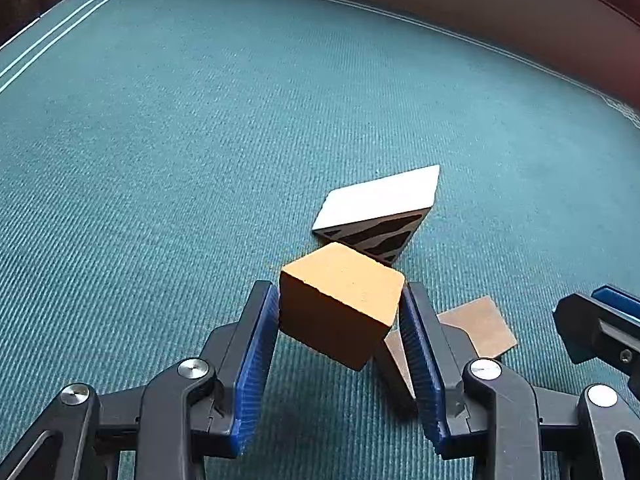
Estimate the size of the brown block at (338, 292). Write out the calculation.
True span ~ 3.2 cm
Endpoints: (311, 347), (359, 252)
Apparent span = sqrt((359 - 311)**2 + (347 - 252)**2) = 106 px
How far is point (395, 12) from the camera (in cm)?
45.4
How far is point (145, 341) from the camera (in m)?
0.127
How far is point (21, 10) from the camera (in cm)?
43.6
